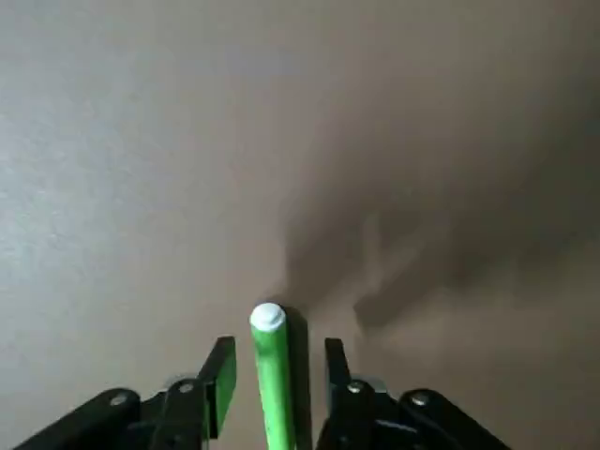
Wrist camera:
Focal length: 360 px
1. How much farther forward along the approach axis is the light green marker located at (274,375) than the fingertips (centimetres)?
The light green marker located at (274,375): 1.0cm.
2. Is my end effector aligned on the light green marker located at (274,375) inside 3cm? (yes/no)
Yes
